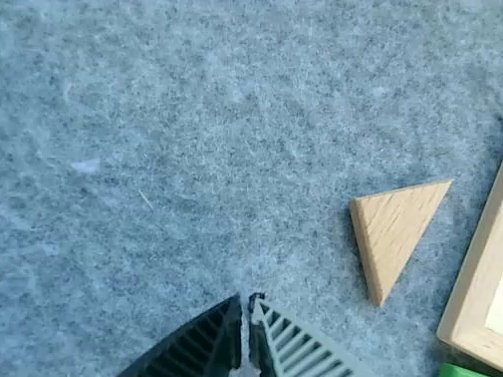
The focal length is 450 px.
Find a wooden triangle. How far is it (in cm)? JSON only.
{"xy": [392, 220], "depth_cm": 14.0}
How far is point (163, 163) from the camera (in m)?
0.137
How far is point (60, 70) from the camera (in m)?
0.134
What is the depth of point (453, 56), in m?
0.160
